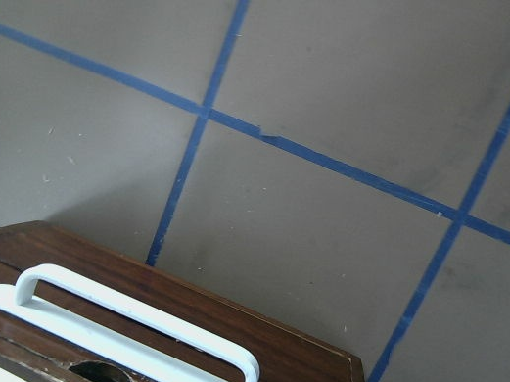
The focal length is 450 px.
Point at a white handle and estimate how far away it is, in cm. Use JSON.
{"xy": [18, 299], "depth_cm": 29.2}
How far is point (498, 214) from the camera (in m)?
0.386
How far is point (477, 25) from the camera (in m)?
0.363
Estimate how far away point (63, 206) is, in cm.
45.7
